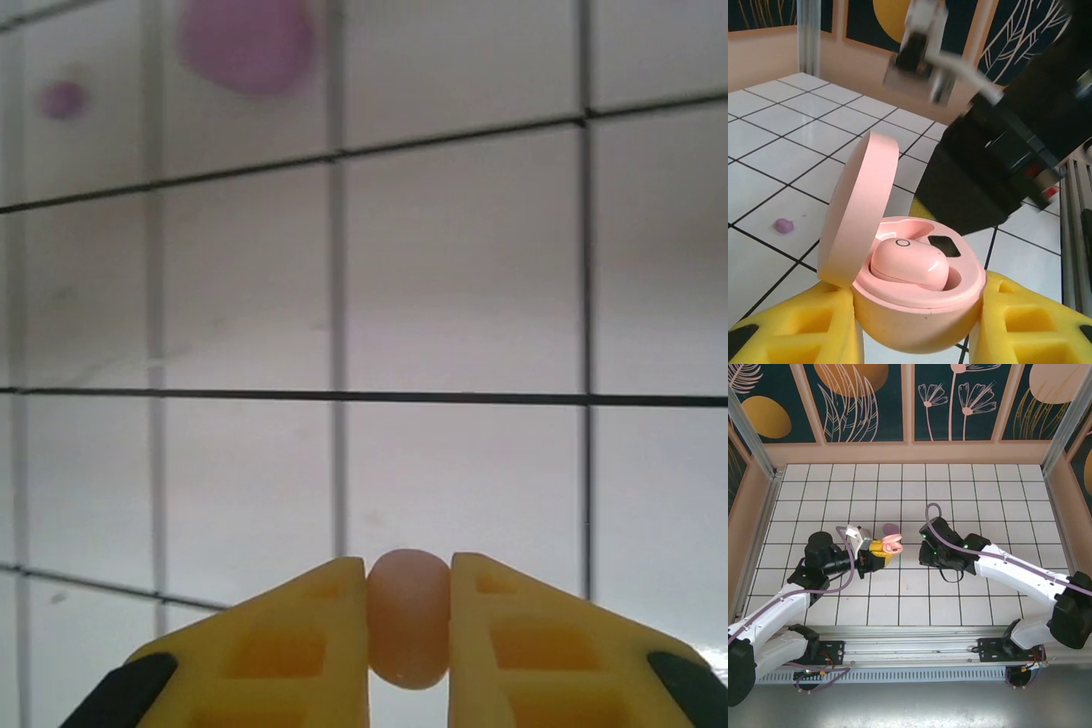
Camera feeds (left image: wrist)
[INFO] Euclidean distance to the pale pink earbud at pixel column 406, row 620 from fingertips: 0.011 m
